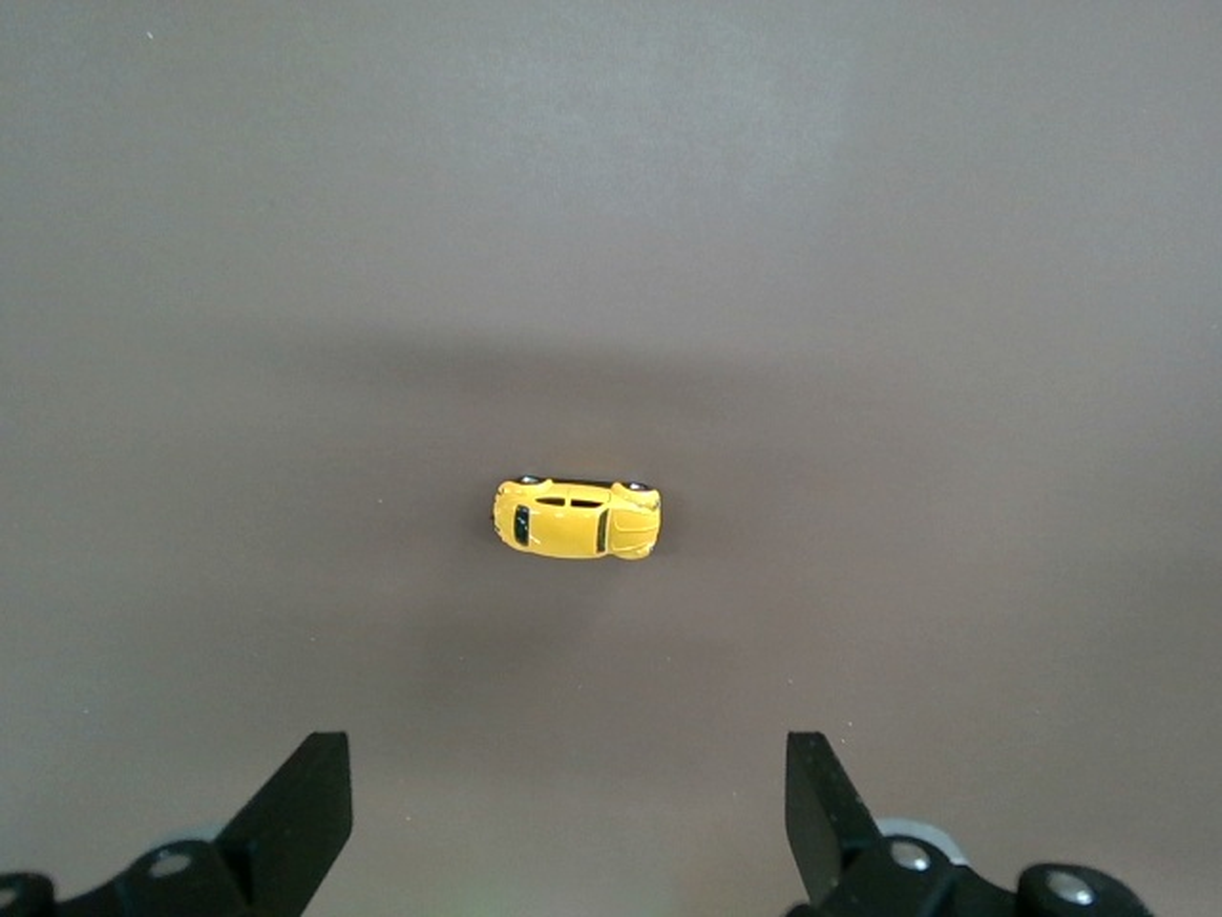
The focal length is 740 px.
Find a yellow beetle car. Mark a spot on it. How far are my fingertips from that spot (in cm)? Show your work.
Where the fingertips would meet: at (570, 746), depth ≈ 16.4 cm
Yellow beetle car: at (575, 520), depth ≈ 44.7 cm
Forward = object depth − fingertip depth = 44.7 − 16.4 = 28.3 cm
Right of the fingertips ≈ -1.5 cm
Down from the fingertips ≈ -3.0 cm
Distance = √(forward² + right² + down²) = √(28.3² + (-1.5)² + (-3.0)²) = 28.5 cm
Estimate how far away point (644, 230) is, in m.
0.430
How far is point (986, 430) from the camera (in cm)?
47.6
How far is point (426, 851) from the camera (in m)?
0.571
